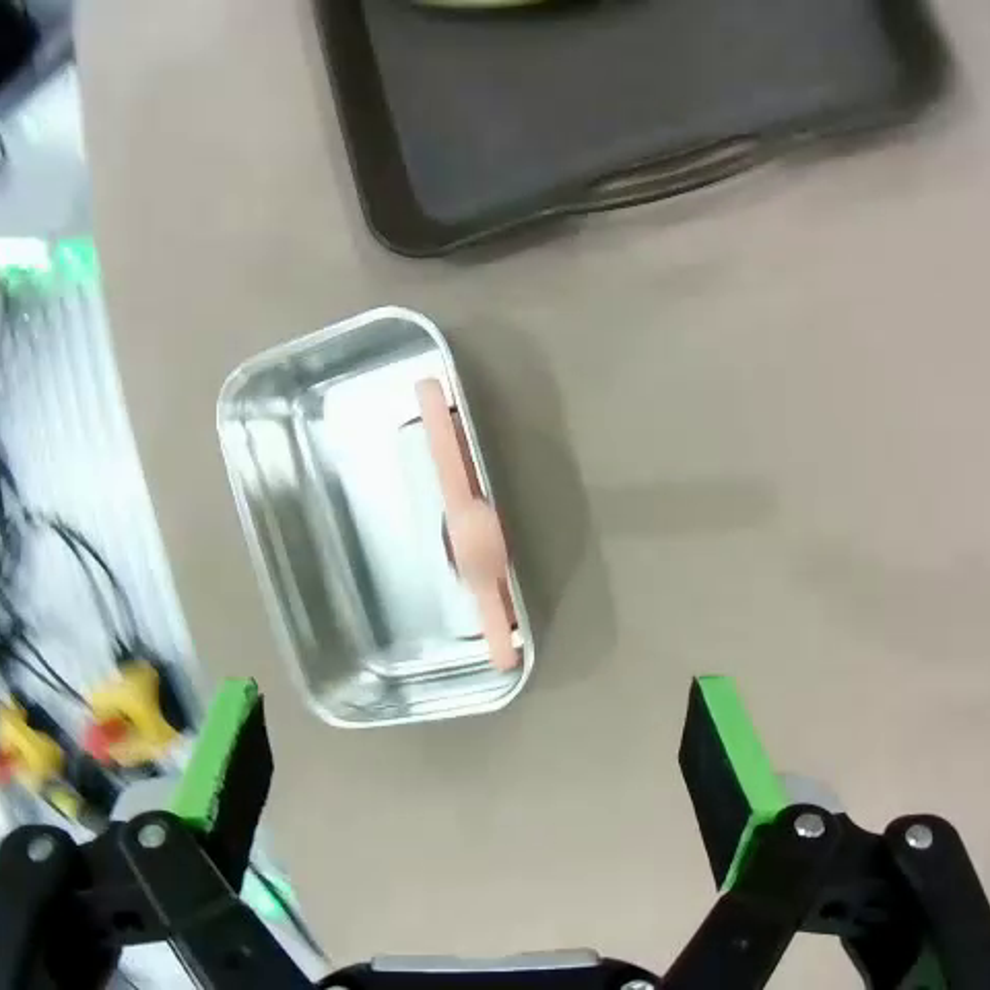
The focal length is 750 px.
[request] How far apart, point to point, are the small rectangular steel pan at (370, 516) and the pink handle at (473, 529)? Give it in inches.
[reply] Around 4 inches, point to point.
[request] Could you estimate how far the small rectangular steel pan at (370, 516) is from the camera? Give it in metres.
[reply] I'd estimate 0.40 metres.
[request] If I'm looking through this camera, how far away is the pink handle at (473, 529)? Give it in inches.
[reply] 12 inches, roughly.
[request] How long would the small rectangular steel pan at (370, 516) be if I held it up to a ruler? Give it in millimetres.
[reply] Around 188 millimetres, longest side.
